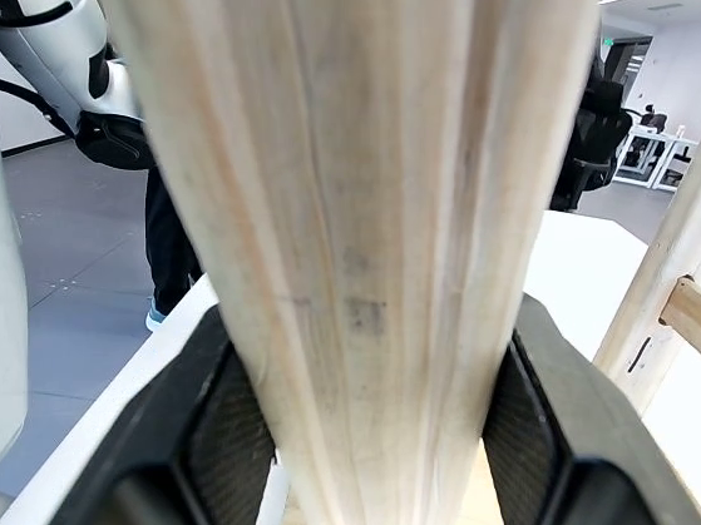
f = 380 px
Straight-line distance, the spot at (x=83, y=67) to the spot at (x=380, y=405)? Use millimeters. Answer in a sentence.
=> The straight-line distance between the spot at (x=83, y=67) and the spot at (x=380, y=405) is 373 millimeters.
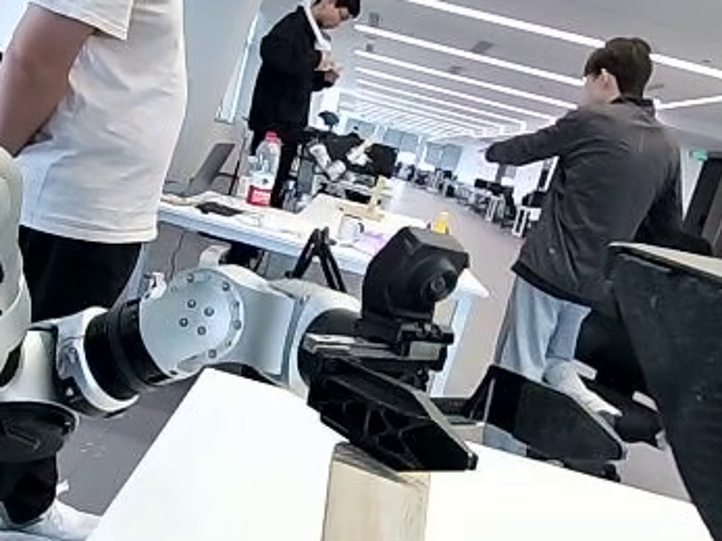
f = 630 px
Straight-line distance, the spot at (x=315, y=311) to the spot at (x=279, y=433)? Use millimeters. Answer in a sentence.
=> The straight-line distance between the spot at (x=315, y=311) and the spot at (x=279, y=433) is 434 millimeters.
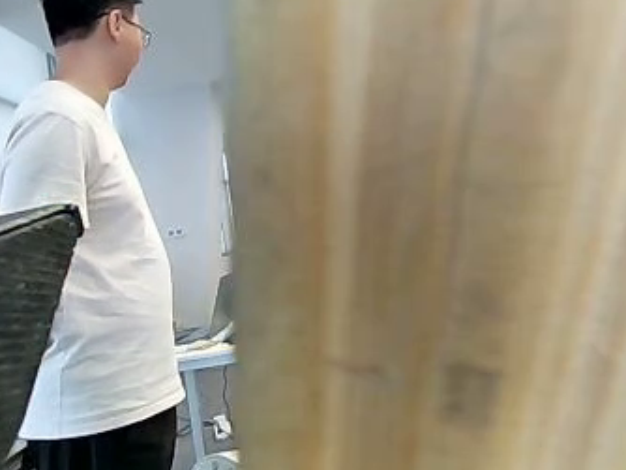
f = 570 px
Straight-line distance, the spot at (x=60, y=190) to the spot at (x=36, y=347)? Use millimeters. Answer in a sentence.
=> The straight-line distance between the spot at (x=60, y=190) and the spot at (x=36, y=347) is 1024 millimeters.
